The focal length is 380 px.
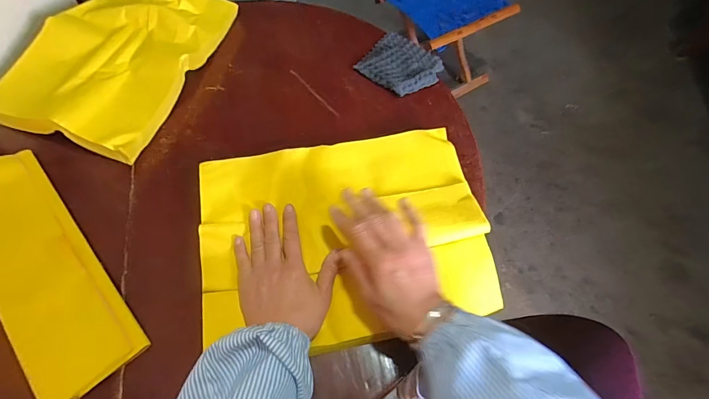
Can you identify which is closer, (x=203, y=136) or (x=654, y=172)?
(x=203, y=136)

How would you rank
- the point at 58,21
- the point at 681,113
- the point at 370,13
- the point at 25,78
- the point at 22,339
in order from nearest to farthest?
the point at 22,339 < the point at 25,78 < the point at 58,21 < the point at 681,113 < the point at 370,13

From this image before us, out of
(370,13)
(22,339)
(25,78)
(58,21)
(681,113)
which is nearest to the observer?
(22,339)

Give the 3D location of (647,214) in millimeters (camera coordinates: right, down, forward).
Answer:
(1043, 55, 1348)

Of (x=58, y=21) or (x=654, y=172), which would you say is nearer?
(x=58, y=21)

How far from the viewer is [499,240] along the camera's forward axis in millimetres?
1086

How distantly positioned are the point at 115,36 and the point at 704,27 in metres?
1.689

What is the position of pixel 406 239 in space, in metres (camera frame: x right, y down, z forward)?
(0.057, 0.044, 0.416)

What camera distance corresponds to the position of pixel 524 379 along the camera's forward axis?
12.16 inches

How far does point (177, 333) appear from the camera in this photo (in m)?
0.477

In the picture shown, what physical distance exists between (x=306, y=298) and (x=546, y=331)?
370 millimetres

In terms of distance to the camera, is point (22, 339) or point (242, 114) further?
point (242, 114)

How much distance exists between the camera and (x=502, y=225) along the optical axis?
1.119 metres

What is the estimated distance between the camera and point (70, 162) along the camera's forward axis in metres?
0.553

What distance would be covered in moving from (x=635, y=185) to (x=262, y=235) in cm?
148.5

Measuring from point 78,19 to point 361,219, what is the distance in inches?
24.23

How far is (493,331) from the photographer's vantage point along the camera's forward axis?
343 millimetres

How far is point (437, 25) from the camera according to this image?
108.5 cm

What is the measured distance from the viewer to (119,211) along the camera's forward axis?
1.690ft

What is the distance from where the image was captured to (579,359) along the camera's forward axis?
0.512m

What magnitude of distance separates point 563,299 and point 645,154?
2.498 ft

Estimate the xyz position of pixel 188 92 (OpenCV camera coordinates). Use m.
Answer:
(-0.271, -0.174, 0.618)

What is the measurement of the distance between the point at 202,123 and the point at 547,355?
21.65 inches
